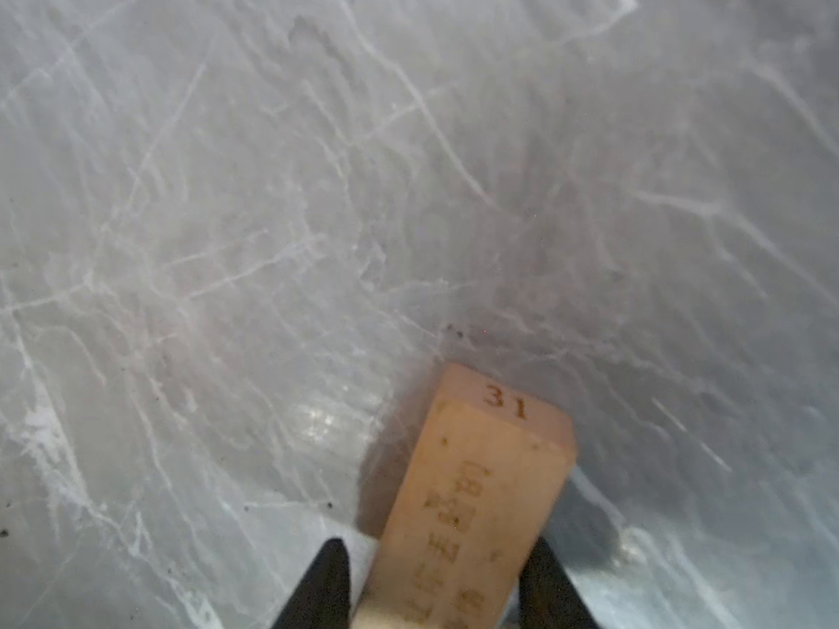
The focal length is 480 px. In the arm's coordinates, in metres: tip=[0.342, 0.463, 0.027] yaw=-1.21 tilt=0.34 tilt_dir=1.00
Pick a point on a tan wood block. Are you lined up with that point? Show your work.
Tan wood block: pixel (477, 488)
Spot straight below the gripper: (428, 562)
Offset right in the image ≈ 0.010 m
Offset up in the image ≈ 0.021 m
Image right, in the arm's axes = (cos(yaw), sin(yaw)) = (cos(-1.21), sin(-1.21)) = (0.353, -0.936)
Image up, in the arm's axes = (-sin(yaw), cos(yaw)) = (0.936, 0.353)
Move = offset right · image right + offset up · image up = 0.010 · (0.353, -0.936) + 0.021 · (0.936, 0.353) = (0.023, -0.002) m
Goal = tip + move = (0.342, 0.463) + (0.023, -0.002) = (0.365, 0.461) m
Distance to move = √(0.023² + (-0.002)²) = 0.023 m
Lined up (within 0.02 m)? 0.023 ≥ 0.02, so no
